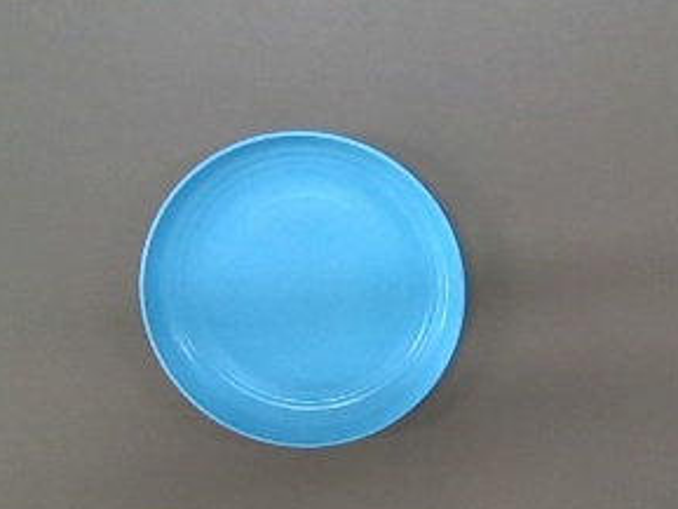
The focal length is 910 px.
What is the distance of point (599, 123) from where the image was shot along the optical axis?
552 mm

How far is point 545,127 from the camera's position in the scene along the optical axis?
21.85 inches

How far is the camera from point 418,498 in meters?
0.606

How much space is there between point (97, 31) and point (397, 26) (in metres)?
0.181

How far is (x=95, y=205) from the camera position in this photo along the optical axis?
0.580 m

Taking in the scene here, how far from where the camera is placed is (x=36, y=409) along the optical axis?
1.996ft

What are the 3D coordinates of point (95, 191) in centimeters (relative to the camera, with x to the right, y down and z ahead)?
(-15.1, -4.0, 57.9)

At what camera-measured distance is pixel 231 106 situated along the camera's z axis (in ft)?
1.850

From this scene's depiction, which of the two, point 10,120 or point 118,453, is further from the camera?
point 118,453

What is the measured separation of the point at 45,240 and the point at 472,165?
0.892ft

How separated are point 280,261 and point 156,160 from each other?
99 millimetres

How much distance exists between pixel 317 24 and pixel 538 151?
0.511ft

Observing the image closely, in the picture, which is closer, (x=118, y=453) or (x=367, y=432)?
(x=367, y=432)

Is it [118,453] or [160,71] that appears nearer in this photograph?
[160,71]

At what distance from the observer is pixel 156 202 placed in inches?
22.75

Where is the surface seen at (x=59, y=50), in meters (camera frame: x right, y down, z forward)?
(-0.168, -0.124, 0.563)

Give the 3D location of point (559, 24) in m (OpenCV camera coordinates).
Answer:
(0.134, -0.140, 0.543)

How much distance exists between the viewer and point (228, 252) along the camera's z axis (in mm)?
575

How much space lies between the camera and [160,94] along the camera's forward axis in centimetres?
56.5

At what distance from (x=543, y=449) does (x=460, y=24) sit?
0.917 feet

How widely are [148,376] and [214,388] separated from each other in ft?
0.155
